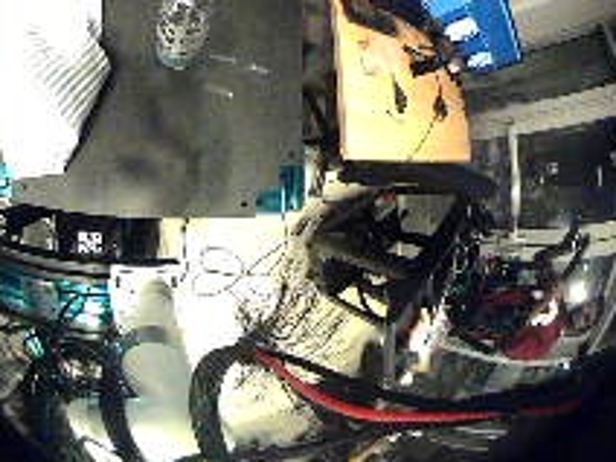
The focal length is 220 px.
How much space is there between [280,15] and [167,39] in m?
0.296

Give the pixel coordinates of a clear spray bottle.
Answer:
(187, 18)

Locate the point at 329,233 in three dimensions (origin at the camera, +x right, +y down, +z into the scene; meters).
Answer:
(0.116, 0.018, 1.221)

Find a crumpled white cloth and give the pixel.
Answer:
(47,47)

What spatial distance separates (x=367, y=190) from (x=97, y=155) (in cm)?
168.4

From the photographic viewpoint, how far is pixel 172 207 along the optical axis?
0.301 m

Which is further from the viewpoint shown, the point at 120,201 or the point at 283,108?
the point at 283,108

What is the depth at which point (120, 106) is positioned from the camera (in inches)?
8.28

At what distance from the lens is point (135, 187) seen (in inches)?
10.26

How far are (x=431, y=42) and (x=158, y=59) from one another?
4.283 feet

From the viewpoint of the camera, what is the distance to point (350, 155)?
507mm

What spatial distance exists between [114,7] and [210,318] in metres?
1.440

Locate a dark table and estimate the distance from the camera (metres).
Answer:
(169, 143), 0.271 metres

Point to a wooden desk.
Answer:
[396, 94]

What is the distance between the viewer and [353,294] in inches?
76.10

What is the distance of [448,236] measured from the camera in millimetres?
816

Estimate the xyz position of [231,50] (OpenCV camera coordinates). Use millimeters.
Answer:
(-136, -302, 274)

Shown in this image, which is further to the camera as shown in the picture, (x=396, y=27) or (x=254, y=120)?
(x=396, y=27)

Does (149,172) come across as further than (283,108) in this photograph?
No

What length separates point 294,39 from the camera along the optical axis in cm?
33.7

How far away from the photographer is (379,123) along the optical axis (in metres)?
0.558
